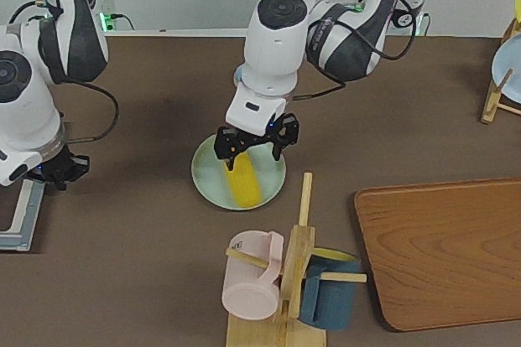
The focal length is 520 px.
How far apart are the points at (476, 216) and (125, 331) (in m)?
0.67
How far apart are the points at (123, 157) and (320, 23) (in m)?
0.50
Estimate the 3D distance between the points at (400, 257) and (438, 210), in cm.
12.9
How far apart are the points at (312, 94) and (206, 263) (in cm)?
45.3
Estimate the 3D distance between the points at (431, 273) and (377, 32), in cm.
44.3
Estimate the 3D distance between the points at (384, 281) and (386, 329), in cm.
8.0
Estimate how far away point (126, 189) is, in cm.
99.5
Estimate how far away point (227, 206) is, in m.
0.98
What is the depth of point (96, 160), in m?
1.03
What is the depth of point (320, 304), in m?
0.67
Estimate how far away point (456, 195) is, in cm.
99.2
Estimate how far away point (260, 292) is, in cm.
68.2
